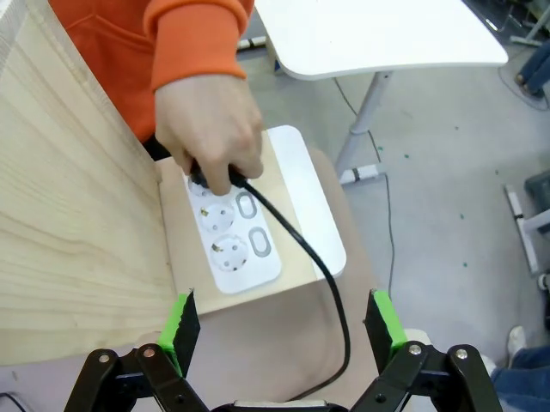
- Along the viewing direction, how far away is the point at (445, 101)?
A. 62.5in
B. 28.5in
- A
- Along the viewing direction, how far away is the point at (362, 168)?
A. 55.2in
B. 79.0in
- A
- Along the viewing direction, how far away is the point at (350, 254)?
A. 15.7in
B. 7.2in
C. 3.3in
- A
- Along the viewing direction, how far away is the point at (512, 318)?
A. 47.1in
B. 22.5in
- A
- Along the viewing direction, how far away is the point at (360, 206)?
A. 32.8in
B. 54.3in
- B
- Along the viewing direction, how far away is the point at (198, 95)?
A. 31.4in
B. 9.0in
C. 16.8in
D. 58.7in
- B
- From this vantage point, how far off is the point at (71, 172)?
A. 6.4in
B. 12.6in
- A
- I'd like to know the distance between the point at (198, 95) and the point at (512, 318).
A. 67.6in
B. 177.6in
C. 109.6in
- A
